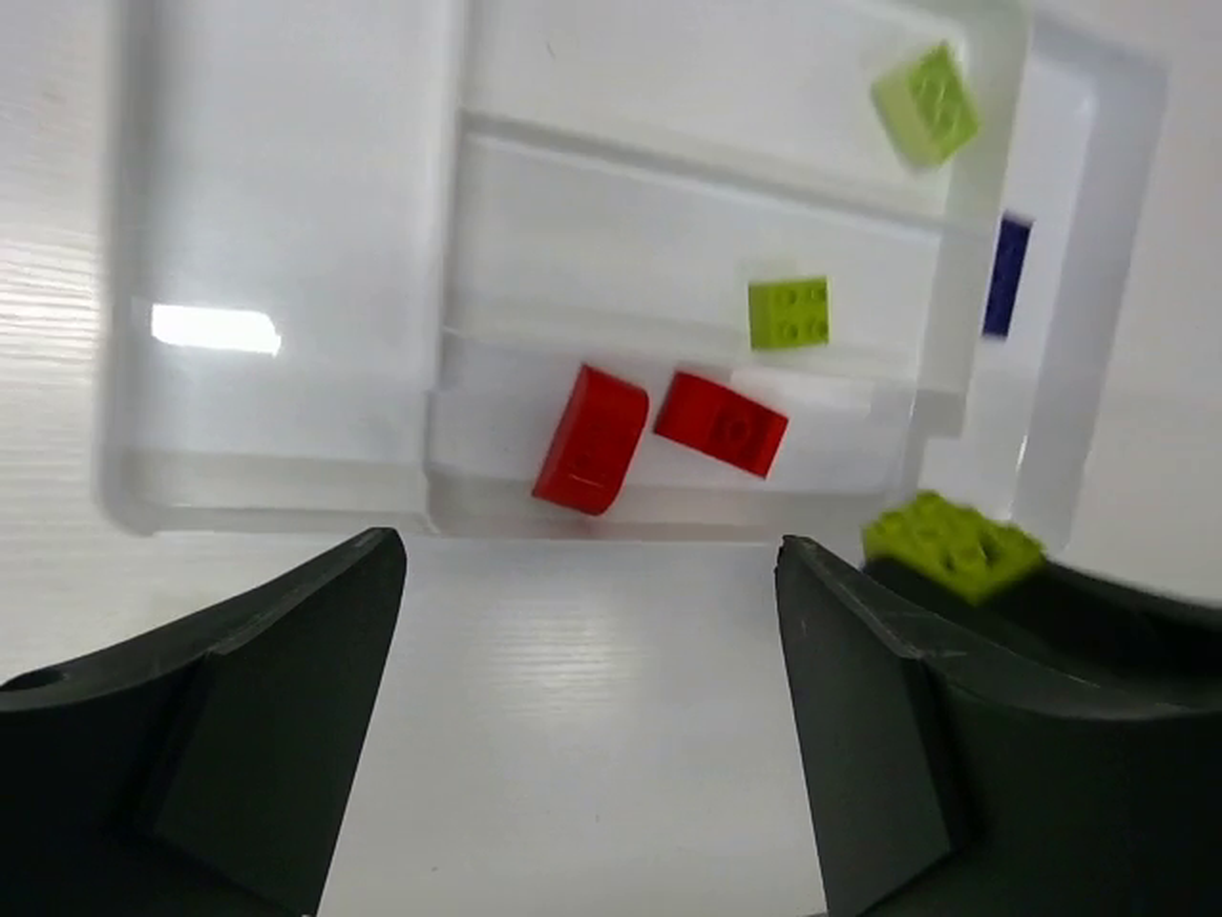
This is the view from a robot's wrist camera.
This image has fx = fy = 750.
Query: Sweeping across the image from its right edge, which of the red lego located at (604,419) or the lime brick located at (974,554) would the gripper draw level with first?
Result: The lime brick
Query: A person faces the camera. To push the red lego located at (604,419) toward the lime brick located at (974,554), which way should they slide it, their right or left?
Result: Left
